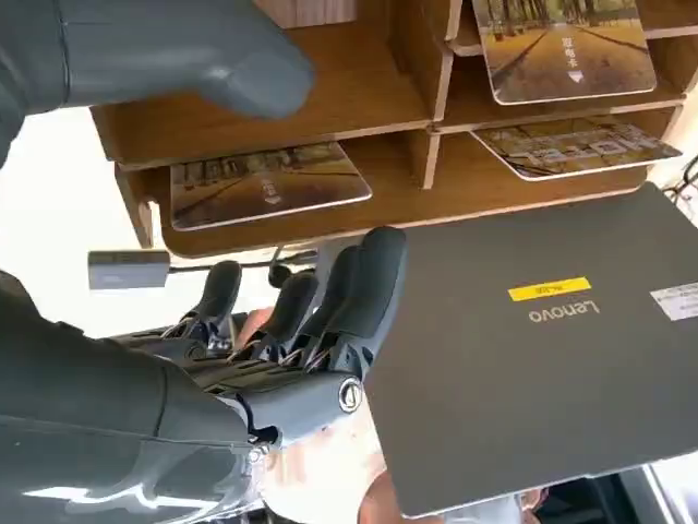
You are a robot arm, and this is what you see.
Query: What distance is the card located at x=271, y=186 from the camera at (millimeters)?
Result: 136 mm
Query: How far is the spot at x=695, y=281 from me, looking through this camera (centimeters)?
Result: 43.6 cm
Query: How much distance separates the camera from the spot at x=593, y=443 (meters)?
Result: 0.337 m
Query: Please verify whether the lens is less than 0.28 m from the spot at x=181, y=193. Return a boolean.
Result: true
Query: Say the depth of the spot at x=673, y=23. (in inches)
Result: 6.4 in
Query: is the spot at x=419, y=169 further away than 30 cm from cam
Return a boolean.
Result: false
